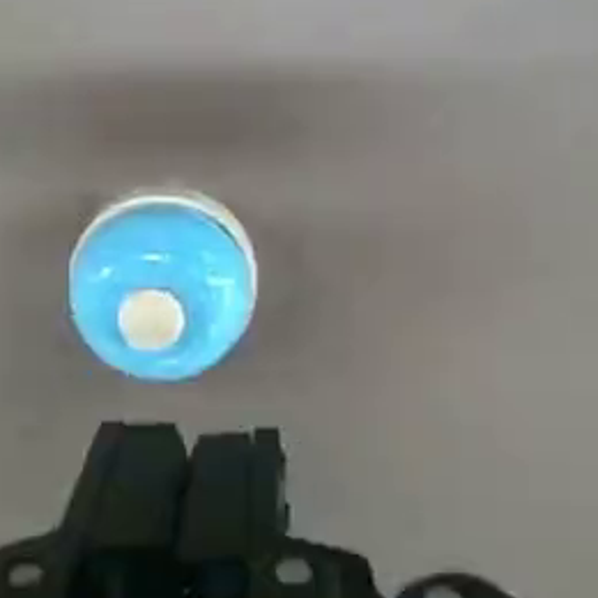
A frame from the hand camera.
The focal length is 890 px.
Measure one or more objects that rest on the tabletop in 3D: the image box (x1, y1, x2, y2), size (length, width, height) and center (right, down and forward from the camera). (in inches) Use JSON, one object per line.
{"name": "blue bottle", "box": [69, 189, 258, 382], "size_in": [2.3, 2.2, 1.5], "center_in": [-1.7, -0.3, 11.4]}

